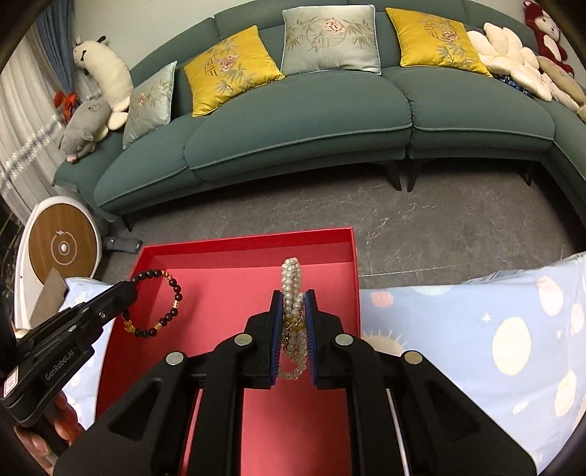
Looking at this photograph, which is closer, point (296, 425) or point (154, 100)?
point (296, 425)

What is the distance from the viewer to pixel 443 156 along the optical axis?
55.8 centimetres

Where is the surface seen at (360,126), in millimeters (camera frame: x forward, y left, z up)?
(518, -177, 288)

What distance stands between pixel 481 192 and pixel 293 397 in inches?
36.87

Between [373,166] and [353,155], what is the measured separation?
0.321 meters

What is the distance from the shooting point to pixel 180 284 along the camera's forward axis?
0.243 m

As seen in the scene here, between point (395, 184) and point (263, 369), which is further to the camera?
point (395, 184)

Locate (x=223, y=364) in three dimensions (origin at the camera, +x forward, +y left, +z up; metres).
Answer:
(0.064, 0.023, -0.042)

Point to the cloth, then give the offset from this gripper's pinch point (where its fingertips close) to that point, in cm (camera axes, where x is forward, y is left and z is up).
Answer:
(476, 330), offset (-0.1, -15.1, -4.0)

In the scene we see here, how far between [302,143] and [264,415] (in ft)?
1.920

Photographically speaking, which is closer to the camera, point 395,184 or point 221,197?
point 395,184

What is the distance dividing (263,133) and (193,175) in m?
0.297

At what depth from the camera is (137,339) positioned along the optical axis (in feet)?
0.638

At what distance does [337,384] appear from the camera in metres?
0.066

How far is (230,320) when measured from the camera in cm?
20.1

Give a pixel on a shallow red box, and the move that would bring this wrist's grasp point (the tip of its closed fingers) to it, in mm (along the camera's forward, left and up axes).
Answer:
(234,286), offset (94, 61, -13)

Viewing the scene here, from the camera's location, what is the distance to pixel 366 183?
32.62 inches

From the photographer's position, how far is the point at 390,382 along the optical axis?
0.062 m

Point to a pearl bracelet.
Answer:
(292, 278)

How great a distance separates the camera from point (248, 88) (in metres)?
0.758
